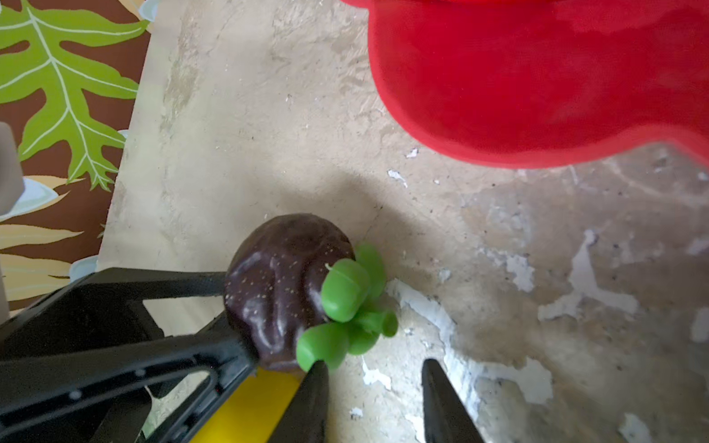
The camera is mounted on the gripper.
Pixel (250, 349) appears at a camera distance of 11.5 cm.
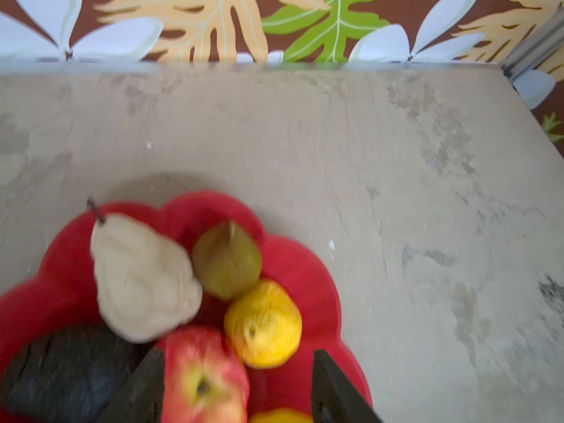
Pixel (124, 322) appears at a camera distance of 16.3 cm.
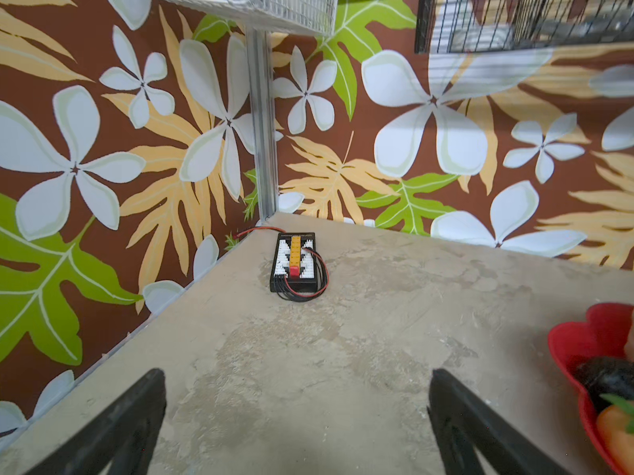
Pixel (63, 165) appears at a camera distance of 24.9 cm.
